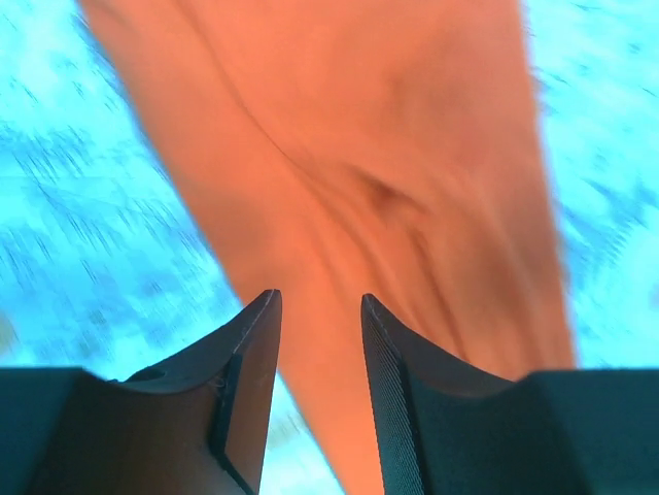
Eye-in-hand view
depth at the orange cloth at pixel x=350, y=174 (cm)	23
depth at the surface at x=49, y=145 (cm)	17
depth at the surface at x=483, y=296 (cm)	28
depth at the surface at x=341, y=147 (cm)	22
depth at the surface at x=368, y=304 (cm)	13
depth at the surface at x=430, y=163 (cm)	24
